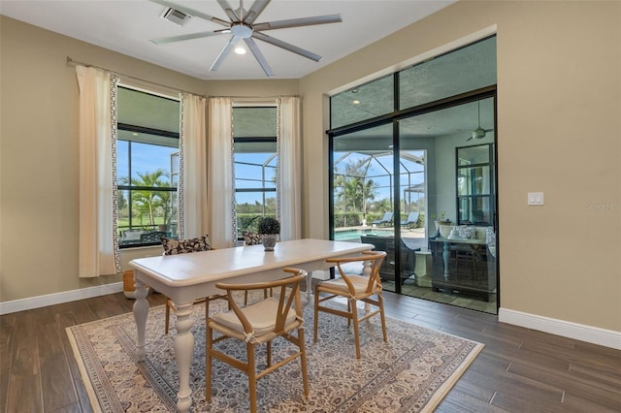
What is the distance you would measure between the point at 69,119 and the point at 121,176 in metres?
0.92

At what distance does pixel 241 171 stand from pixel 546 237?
421 centimetres

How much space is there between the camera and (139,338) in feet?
7.18

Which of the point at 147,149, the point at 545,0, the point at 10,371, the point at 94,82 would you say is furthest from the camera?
the point at 147,149

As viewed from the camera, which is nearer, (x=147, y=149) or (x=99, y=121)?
(x=99, y=121)

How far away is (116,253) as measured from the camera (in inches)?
153

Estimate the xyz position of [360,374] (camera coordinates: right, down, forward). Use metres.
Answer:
(0.34, 1.13, 1.96)

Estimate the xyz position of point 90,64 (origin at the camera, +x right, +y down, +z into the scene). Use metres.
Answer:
(-2.86, -1.85, 3.79)

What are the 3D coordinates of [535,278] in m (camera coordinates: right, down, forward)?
(2.05, 0.66, 2.66)

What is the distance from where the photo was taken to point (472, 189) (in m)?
3.24

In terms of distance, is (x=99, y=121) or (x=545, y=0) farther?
(x=99, y=121)

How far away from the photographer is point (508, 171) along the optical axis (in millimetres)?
2803

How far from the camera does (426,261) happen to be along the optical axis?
3.71 metres

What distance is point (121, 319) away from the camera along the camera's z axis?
302 cm

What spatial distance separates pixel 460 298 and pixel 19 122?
17.8 feet

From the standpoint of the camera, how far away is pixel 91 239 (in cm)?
366

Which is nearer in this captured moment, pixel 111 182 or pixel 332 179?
pixel 111 182

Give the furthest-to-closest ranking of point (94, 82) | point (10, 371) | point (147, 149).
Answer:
point (147, 149)
point (94, 82)
point (10, 371)

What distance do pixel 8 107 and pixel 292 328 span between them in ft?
13.2

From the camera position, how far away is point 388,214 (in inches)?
159

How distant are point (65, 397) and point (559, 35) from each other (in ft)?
14.9

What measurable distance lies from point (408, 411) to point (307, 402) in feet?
1.86

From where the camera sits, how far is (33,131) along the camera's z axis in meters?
3.39
